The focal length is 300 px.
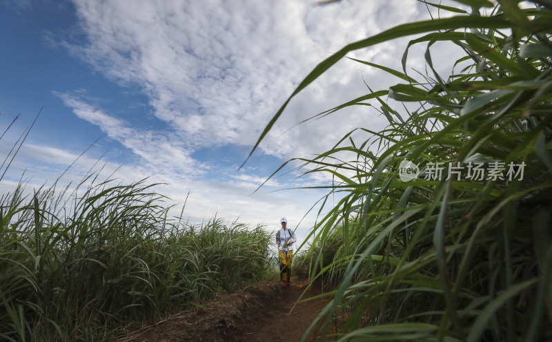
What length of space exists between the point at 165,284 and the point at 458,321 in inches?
121

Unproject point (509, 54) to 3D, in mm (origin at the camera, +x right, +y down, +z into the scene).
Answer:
(1051, -522, 1347)

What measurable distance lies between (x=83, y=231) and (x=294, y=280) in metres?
6.53

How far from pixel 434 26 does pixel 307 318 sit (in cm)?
460

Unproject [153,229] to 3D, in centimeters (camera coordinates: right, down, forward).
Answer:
(-126, 61, 309)

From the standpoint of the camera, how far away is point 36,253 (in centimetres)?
214

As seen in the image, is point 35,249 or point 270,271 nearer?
point 35,249

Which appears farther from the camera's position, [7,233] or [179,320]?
[179,320]

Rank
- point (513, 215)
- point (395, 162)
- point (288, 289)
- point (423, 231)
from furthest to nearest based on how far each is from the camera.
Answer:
point (288, 289)
point (395, 162)
point (423, 231)
point (513, 215)

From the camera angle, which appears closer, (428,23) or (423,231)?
(428,23)

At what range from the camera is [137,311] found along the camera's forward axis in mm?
2811

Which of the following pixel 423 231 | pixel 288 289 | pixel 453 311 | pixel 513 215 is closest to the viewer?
pixel 453 311

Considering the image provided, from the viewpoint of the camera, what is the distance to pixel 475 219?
2.60ft

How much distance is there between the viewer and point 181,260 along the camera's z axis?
365 cm

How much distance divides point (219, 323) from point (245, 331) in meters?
0.56

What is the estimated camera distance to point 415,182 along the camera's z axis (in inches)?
35.1

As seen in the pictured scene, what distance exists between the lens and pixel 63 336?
2.02m

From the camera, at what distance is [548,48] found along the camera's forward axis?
2.26 feet

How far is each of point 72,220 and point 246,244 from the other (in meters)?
3.55

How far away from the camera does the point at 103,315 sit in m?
2.52

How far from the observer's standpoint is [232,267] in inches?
194

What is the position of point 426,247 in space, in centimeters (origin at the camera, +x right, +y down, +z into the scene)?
(51, 26, 102)

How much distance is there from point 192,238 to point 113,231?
2.01 meters
